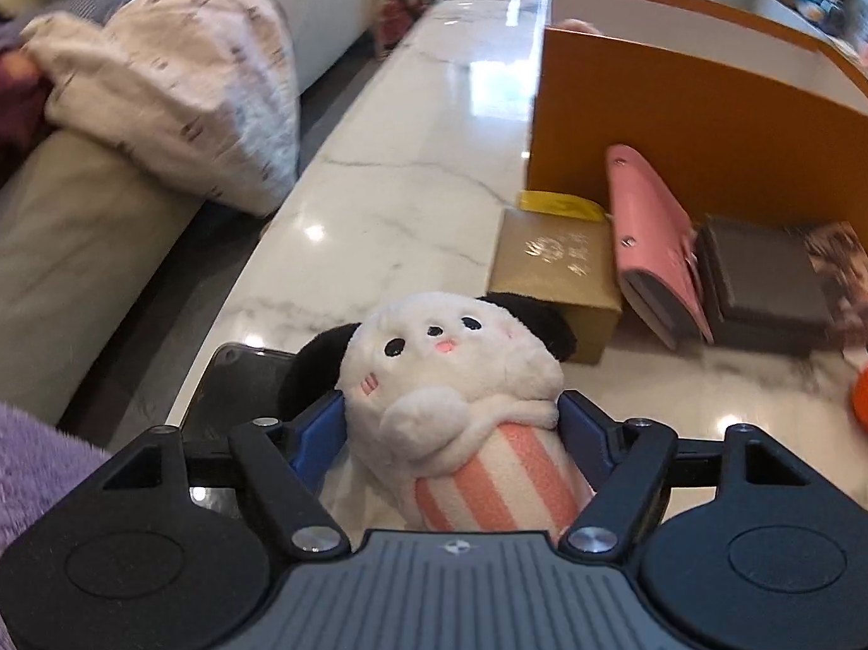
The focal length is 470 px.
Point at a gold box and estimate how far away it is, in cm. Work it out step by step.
Location: (556, 259)
Edge pixels: (489, 277), (620, 295)
Span in pixels = √((620 − 489)² + (295 − 277)²) = 132 px
Physical span ≈ 5.9 cm
Distance = focal length × physical span / span in pixels = 470 × 5.9 / 132 = 21.0 cm
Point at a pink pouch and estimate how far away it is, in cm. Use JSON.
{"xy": [655, 236], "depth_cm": 20.9}
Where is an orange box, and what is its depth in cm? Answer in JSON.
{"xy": [757, 122], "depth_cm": 22.0}
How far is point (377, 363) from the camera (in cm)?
13.9
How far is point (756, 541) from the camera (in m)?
0.051
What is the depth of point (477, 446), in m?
0.126
